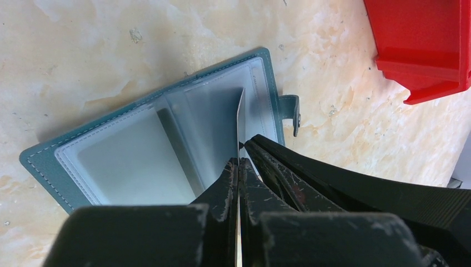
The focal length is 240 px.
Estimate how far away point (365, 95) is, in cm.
26.1
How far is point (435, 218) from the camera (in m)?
0.083
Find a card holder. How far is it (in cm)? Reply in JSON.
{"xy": [146, 156], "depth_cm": 14.2}
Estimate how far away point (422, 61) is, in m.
0.208
